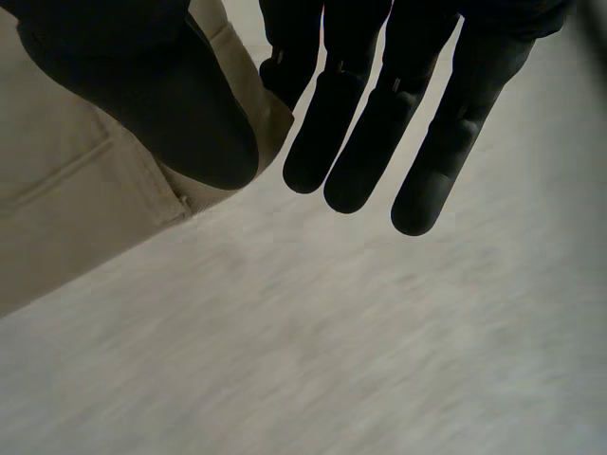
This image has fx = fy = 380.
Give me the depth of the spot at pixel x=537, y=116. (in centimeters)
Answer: 79.4 cm.
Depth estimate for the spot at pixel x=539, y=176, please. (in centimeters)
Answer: 77.7 cm.
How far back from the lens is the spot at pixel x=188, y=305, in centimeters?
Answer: 52.1 cm.
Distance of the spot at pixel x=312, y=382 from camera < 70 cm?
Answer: Yes.
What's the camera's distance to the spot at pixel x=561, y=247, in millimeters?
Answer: 778 mm.
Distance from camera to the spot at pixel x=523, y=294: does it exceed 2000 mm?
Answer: No.
